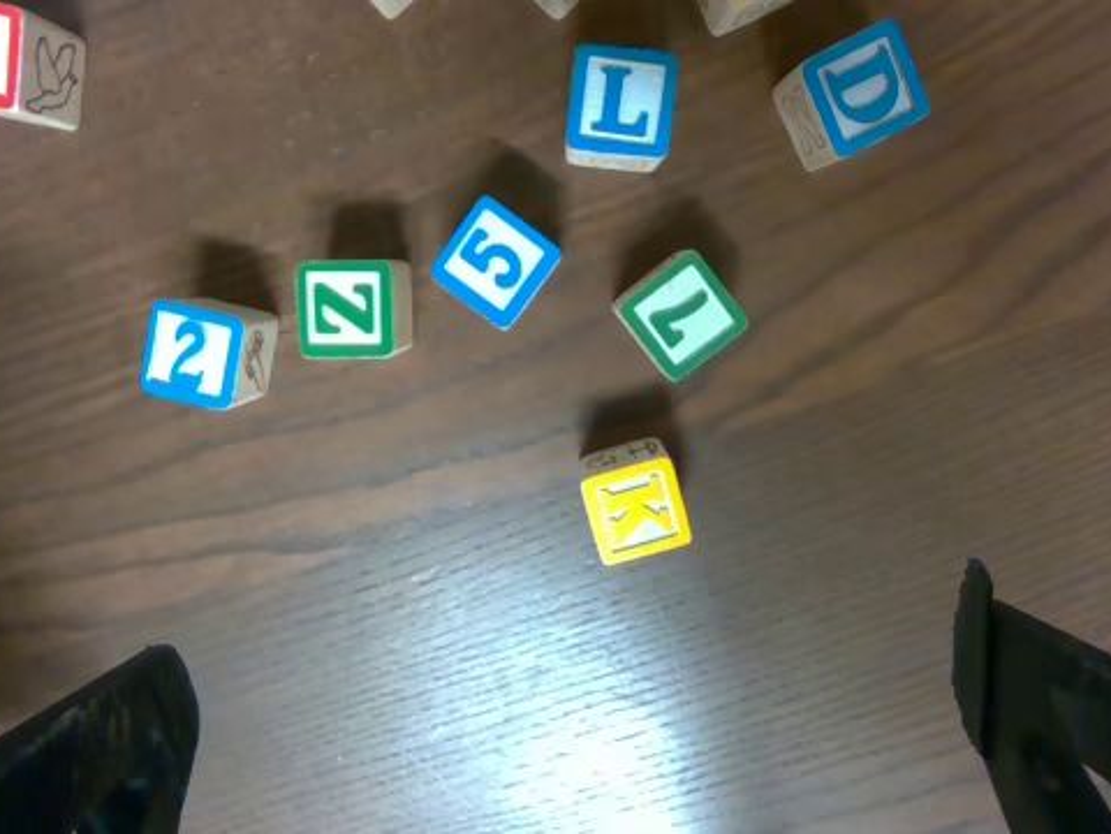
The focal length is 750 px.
Q: If you cut the photo vertically between the yellow-topped cube near (630, 487) and the red-lettered cube near (1, 61), would the red-lettered cube near (1, 61) be on the right-hand piece?
A: No
Q: If image x increased to the left instead, would the x of the red-lettered cube near (1, 61) minus the x of the yellow-topped cube near (630, 487) be positive or negative?
A: Positive
